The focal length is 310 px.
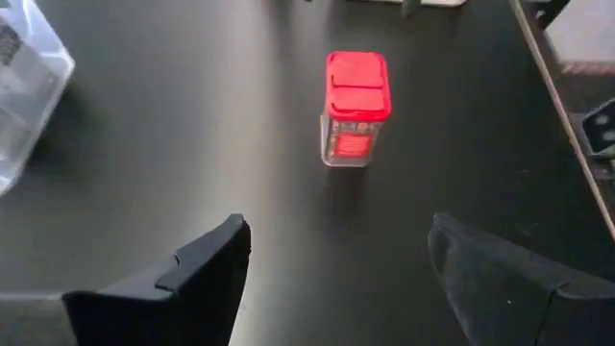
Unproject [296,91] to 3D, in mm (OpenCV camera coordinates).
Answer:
(-15, -92, 338)

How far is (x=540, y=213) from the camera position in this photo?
282 mm

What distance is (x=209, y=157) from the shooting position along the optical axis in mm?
298

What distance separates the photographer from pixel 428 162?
0.992 ft

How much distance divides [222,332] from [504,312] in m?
0.069

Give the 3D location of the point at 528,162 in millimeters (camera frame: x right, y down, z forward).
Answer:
(216, -13, 306)

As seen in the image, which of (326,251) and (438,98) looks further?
(438,98)

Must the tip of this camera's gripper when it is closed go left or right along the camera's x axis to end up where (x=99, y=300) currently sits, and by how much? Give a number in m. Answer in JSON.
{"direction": "left", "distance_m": 0.037}

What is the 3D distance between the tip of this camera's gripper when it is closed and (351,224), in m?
0.166

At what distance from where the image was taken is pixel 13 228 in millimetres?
263

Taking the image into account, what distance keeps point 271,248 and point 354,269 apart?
0.231 feet

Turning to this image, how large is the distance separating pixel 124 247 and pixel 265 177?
0.132 meters

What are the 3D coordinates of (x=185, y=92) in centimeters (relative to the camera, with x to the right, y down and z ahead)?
(-13.4, -9.0, 33.3)

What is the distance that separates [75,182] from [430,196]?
326 mm

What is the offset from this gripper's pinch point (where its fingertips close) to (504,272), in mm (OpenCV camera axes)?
(34, 3, -40)

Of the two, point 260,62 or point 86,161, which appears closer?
point 86,161

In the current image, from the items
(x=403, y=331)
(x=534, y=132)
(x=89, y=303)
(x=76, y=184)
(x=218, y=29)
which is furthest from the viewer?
(x=218, y=29)

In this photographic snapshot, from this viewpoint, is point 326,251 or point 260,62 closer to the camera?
point 326,251

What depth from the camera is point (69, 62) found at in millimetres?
337

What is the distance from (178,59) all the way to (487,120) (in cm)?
35.0

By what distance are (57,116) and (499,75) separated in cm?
48.4

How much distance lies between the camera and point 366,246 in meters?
0.264

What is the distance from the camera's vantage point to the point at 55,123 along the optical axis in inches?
12.25

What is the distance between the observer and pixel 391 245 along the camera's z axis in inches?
10.42

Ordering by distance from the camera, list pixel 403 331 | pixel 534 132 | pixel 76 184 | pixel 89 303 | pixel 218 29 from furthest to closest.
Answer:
pixel 218 29 → pixel 534 132 → pixel 76 184 → pixel 403 331 → pixel 89 303

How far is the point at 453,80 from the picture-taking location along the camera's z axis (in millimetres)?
353

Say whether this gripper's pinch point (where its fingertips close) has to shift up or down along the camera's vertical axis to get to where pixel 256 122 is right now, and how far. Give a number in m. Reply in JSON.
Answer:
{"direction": "up", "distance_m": 0.074}
